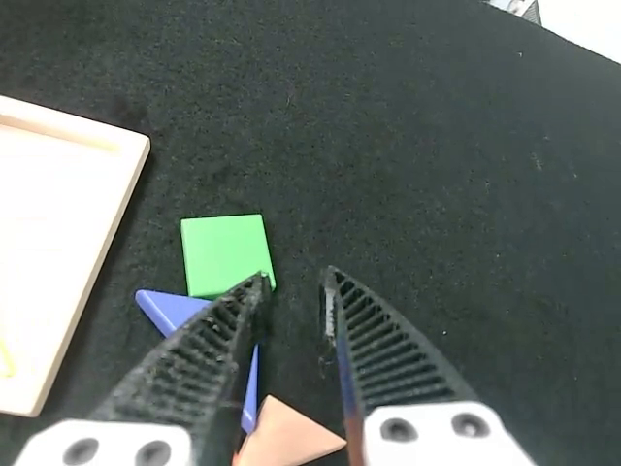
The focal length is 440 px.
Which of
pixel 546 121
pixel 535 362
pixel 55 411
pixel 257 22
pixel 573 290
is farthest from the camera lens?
pixel 546 121

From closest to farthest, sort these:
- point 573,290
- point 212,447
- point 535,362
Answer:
point 212,447, point 535,362, point 573,290

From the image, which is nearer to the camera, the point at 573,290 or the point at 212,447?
the point at 212,447

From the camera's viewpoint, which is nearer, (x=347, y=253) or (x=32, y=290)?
(x=32, y=290)

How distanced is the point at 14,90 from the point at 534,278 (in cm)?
27.1

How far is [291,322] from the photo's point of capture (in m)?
0.18

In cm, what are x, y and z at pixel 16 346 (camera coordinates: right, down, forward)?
(-9.9, 4.1, 15.2)

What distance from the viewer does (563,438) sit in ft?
0.63

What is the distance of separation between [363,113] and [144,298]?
16.3 centimetres

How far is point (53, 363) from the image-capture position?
0.15 m

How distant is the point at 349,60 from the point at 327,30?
2.8 cm

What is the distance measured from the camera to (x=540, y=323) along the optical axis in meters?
0.22

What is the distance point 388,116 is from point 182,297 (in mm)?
164

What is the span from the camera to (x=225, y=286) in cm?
17.6

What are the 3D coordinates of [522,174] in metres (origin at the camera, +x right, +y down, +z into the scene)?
(0.132, -0.032, 0.270)

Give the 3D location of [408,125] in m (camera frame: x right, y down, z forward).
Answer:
(0.061, -0.061, 0.264)

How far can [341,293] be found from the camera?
122mm

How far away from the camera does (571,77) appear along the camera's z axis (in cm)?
34.2

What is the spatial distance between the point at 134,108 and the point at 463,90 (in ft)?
0.68

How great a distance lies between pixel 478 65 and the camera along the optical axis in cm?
31.5

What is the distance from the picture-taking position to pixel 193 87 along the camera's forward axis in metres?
0.23

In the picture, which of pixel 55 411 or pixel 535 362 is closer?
pixel 55 411

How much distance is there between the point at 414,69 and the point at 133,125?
183 millimetres
